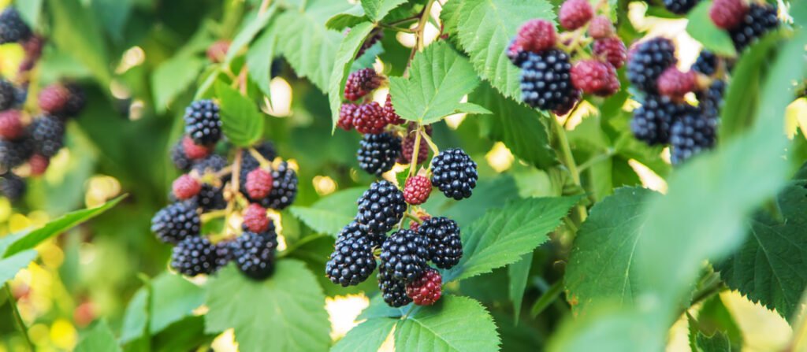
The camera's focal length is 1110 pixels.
In reality, the ripe black blackberry at (547, 79) is 0.021 meters wide.
From the lens, the cluster of blackberries at (222, 194) is about 0.585 meters away.
Taking its longest dimension, the unripe red blackberry at (595, 77) measures about 0.017 meters.
